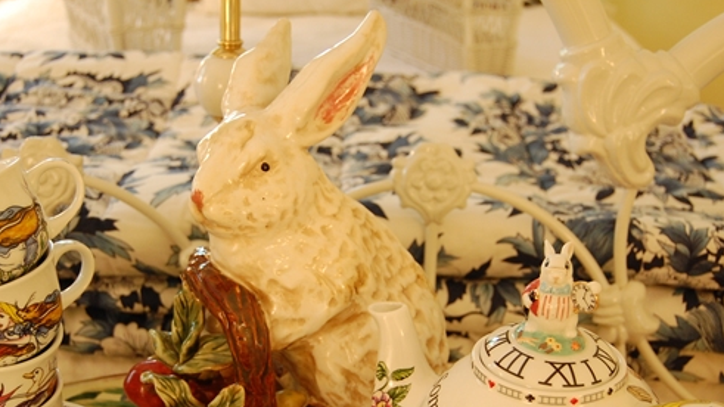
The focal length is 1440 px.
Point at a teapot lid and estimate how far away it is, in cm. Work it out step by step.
Location: (552, 344)
Edge pixels: (537, 401), (571, 245)
Apparent size = sqrt((571 - 537)^2 + (401 - 245)^2) = 160 px
Physical size ≈ 8.9 cm
Distance from the camera = focal length * physical size / apparent size = 1440 * 8.9 / 160 = 80.1 cm
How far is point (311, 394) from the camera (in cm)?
97.7
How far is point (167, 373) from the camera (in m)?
0.97
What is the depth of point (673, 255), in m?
1.25
